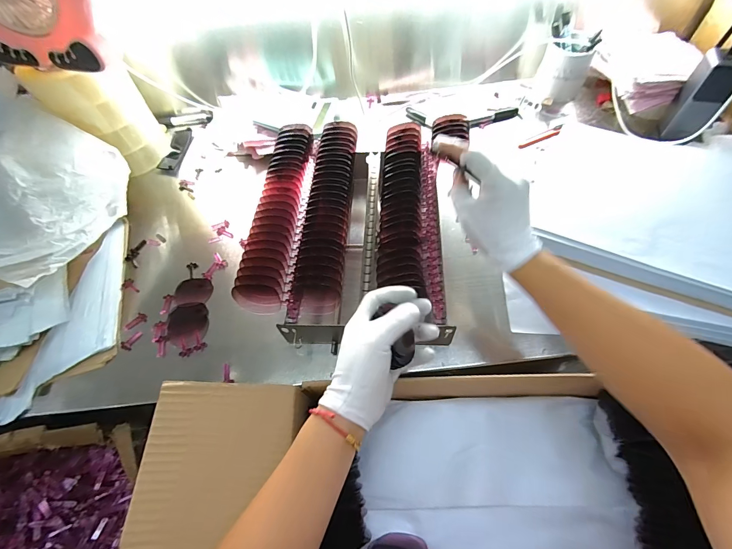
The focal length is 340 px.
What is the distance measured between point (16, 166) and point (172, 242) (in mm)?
232

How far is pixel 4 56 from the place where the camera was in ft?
1.713

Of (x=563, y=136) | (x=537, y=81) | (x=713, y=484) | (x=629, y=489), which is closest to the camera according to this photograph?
(x=713, y=484)

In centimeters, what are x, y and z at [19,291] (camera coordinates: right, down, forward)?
(-43.9, 2.2, 43.9)

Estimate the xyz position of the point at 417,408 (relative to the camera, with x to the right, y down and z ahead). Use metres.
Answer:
(0.062, 0.161, 0.408)

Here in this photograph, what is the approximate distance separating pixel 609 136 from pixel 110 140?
0.899m

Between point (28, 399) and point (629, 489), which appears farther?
point (28, 399)

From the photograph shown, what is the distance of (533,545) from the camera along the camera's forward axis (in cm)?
34.3

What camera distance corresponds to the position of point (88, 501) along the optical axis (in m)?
0.447

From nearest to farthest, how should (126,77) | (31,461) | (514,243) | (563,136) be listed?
(514,243)
(31,461)
(126,77)
(563,136)

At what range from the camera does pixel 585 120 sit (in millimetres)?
674

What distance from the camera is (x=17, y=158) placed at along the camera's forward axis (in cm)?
48.9

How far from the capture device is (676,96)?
592mm

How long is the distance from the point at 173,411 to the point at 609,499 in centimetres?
45.8

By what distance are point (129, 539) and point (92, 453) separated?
27.5cm

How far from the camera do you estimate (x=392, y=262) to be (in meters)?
0.402

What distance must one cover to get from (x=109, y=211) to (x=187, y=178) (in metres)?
0.159

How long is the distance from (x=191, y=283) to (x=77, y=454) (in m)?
0.280

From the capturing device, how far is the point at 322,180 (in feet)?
1.523

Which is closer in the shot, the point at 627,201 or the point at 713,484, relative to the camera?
the point at 713,484

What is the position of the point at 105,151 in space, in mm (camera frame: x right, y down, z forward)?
(-410, -193, 545)

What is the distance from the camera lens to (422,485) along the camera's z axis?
0.370 m

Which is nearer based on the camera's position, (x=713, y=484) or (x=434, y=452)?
(x=713, y=484)
